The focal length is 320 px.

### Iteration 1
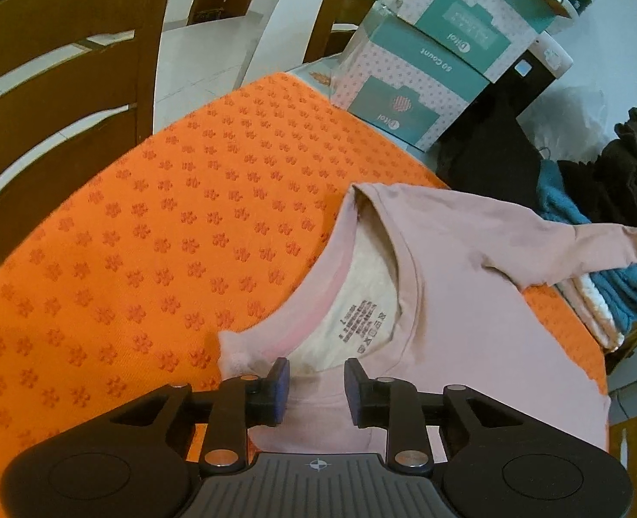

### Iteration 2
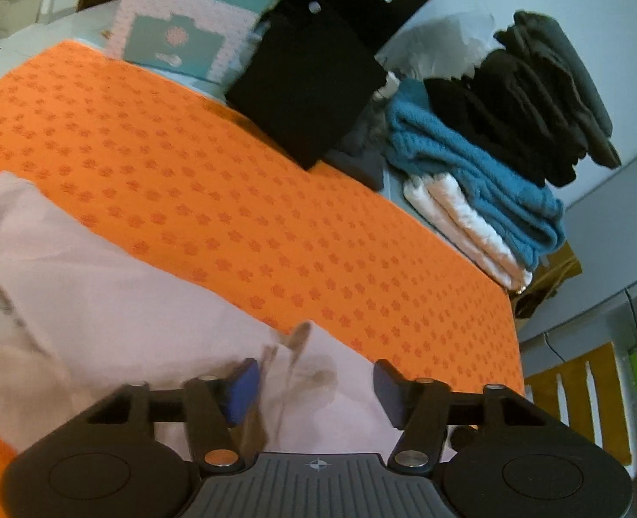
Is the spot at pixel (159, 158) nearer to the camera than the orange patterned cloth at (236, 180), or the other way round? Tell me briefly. the spot at pixel (159, 158)
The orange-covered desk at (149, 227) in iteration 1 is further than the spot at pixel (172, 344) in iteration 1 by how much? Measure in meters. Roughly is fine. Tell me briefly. That's about 0.03m.
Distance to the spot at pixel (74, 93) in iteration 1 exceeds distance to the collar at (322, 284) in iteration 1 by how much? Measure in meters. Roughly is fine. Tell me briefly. 0.05m.
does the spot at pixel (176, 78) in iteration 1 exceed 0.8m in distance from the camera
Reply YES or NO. YES
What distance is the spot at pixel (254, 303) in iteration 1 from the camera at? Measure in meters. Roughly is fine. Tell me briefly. Roughly 0.20m from the viewpoint.
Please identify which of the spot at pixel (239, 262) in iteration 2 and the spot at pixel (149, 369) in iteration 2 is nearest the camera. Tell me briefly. The spot at pixel (149, 369) in iteration 2 is closest.
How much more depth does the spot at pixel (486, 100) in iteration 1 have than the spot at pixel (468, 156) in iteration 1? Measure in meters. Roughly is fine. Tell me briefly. My estimate is 0.07m.
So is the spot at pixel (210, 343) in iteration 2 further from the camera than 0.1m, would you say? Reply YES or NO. YES
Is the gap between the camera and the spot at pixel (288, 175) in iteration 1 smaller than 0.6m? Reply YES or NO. YES
